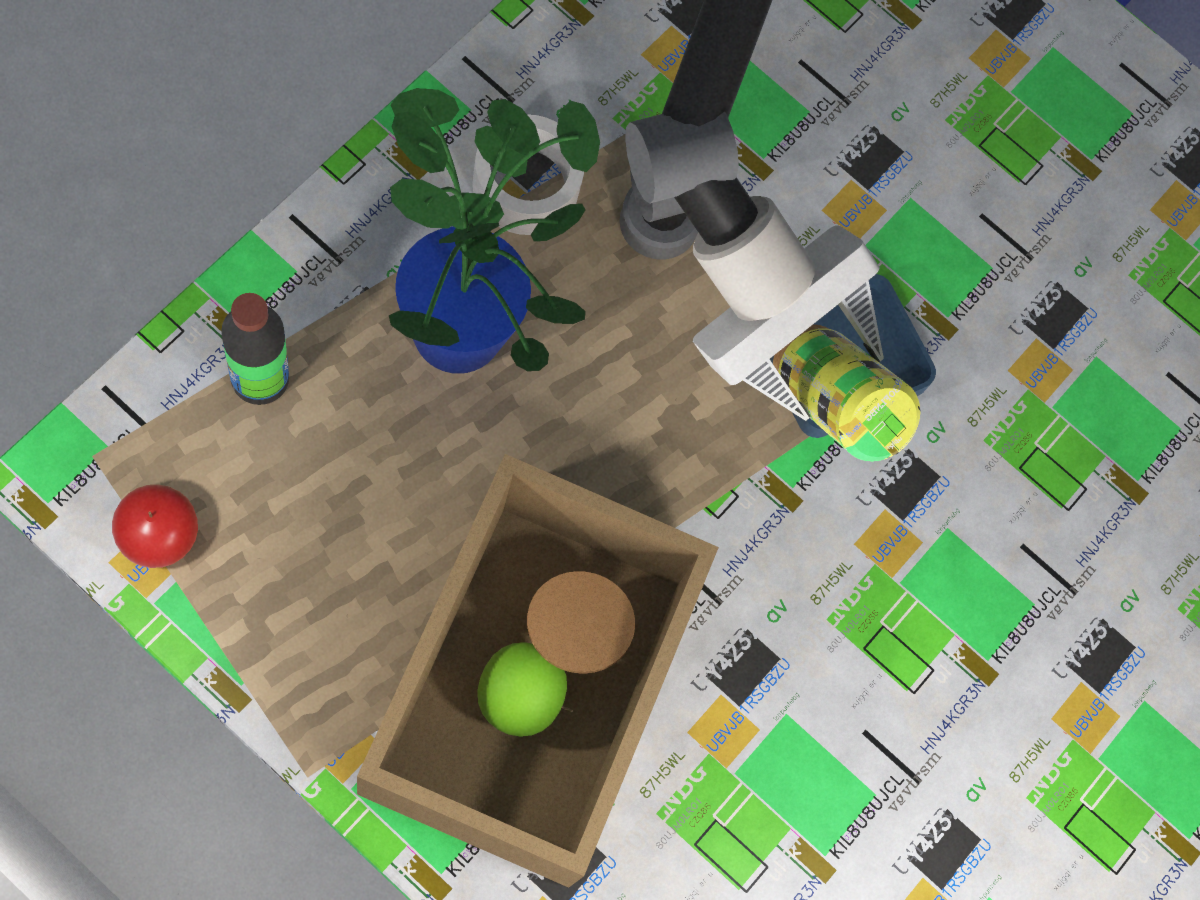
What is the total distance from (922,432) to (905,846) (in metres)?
0.39

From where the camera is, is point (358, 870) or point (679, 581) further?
point (358, 870)

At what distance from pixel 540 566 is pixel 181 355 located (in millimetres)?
383

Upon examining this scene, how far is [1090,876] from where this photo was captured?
1693mm

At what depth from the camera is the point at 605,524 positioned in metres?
1.64

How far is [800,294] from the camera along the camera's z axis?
54.43 inches

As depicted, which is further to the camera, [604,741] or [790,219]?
[790,219]

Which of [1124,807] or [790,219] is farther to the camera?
[790,219]

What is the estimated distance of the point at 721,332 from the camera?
1.42m

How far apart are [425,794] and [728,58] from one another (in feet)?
2.08

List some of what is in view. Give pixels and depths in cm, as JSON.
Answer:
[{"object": "jar", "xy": [849, 393], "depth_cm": 139.6}]

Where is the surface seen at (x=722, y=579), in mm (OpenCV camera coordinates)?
(113, 119, 1734)

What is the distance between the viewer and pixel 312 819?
241.4 centimetres

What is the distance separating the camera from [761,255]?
1.36 m

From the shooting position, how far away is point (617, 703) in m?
1.68

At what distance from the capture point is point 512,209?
176.5cm

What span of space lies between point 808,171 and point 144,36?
1245 mm

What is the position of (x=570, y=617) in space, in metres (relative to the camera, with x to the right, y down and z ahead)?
(-0.026, 0.145, 1.633)
